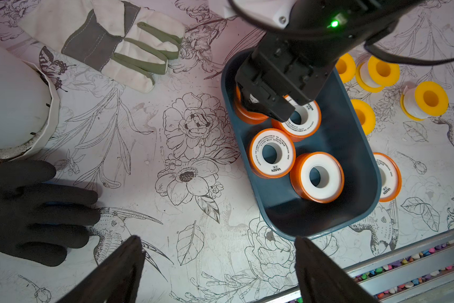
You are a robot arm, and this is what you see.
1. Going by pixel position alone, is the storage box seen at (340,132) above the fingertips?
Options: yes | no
yes
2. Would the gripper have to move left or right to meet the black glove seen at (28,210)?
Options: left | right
left
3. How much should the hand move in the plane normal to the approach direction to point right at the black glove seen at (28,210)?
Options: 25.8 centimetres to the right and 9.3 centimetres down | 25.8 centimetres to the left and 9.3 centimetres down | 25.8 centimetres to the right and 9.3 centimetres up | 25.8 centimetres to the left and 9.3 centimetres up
25.8 centimetres to the left and 9.3 centimetres down
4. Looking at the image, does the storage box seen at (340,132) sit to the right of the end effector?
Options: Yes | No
Yes
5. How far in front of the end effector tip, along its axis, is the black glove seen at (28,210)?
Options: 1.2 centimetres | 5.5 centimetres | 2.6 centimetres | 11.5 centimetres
11.5 centimetres
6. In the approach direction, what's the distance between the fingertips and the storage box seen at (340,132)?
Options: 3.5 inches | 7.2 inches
7.2 inches
